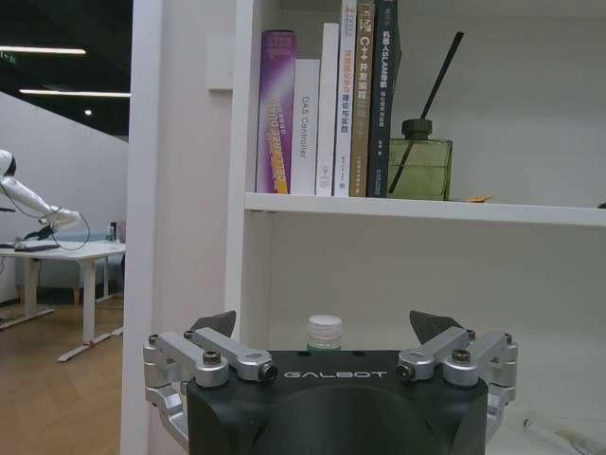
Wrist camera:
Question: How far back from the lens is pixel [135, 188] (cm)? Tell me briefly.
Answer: Approximately 64.8 centimeters.

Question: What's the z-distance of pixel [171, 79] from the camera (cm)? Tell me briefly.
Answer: Looks like 64.6 centimeters.

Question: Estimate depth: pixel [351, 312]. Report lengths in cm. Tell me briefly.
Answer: Estimated at 64.1 centimeters.

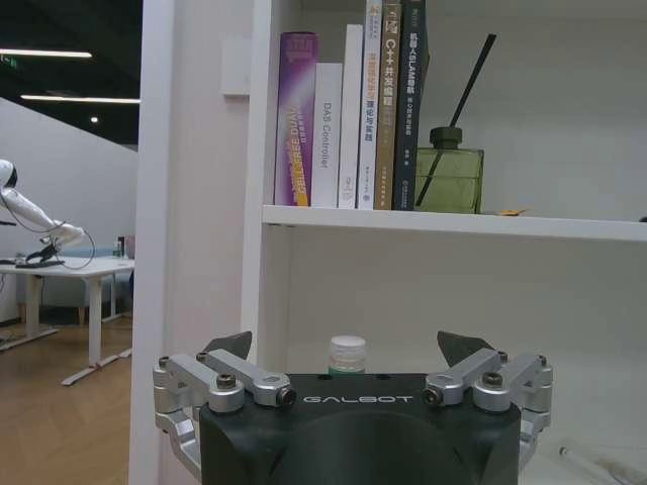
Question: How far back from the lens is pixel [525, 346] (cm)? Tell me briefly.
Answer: Approximately 63.1 centimeters.

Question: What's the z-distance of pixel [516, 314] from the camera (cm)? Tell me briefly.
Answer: Looks like 63.0 centimeters.

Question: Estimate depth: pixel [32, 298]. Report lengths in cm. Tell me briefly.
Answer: Estimated at 311.5 centimeters.

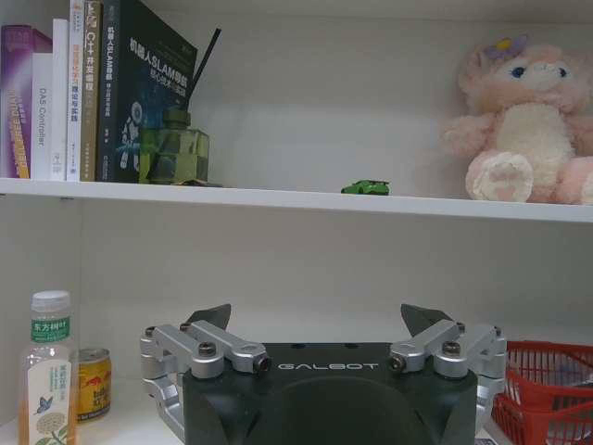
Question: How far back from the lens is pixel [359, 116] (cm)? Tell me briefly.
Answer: Approximately 63.5 centimeters.

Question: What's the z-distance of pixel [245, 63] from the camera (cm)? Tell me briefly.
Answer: Looks like 63.8 centimeters.

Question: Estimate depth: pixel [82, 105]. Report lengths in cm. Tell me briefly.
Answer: Estimated at 46.7 centimeters.

